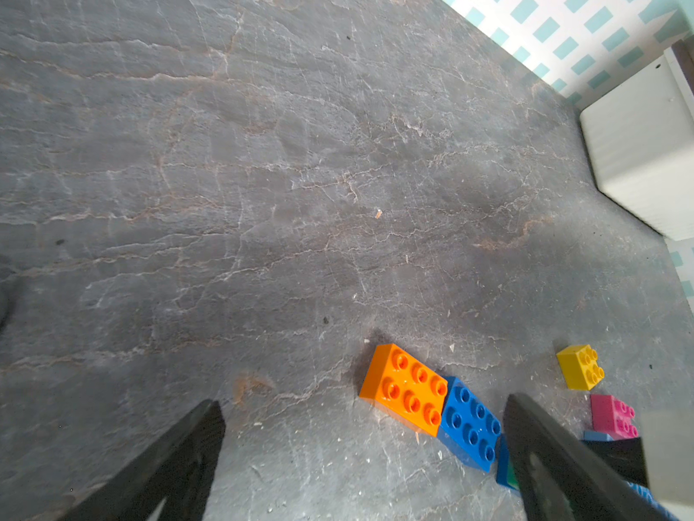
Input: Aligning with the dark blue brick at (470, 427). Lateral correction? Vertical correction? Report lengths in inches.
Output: 2.8 inches to the right, 3.6 inches down
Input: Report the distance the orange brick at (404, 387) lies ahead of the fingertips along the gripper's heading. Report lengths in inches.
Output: 2.2 inches
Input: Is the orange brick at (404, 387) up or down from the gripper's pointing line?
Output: down
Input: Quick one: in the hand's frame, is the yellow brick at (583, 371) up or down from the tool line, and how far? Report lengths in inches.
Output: 5.0 inches down
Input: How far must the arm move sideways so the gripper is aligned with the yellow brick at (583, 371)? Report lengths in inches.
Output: 8.3 inches to the right
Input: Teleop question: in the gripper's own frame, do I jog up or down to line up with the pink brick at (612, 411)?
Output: down
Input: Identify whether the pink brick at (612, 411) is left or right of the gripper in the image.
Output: right
